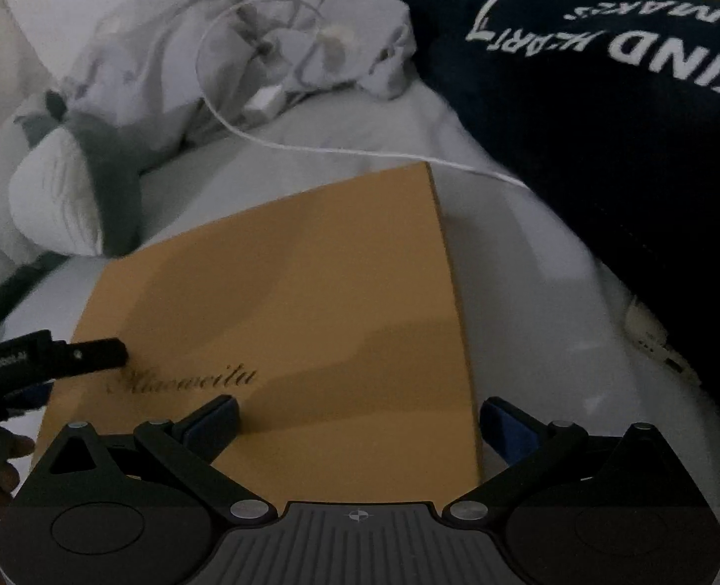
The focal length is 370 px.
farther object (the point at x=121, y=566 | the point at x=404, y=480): point at x=404, y=480
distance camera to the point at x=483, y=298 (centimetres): 18
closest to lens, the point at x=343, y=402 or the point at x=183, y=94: point at x=343, y=402
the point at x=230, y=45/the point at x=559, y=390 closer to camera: point at x=559, y=390
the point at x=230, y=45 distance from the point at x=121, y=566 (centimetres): 62
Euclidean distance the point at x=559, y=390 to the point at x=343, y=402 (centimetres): 9
